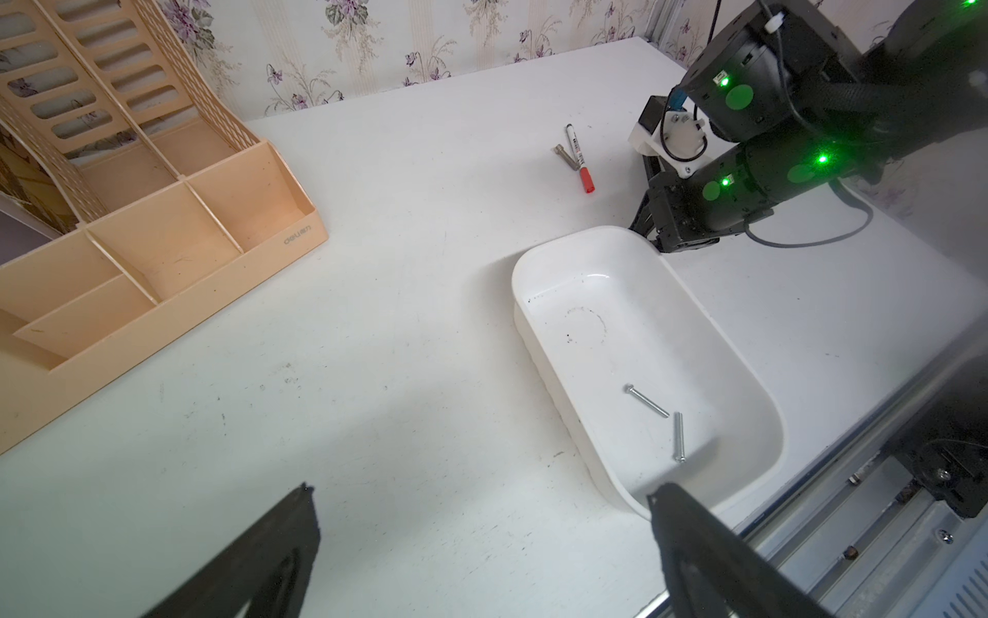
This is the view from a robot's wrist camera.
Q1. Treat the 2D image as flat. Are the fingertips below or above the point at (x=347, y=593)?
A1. above

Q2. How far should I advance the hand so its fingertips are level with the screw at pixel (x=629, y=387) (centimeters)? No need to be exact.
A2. roughly 21cm

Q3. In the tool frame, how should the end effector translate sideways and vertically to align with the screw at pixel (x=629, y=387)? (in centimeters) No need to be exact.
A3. 14cm to the right, 13cm down

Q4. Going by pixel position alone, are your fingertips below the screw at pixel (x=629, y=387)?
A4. yes

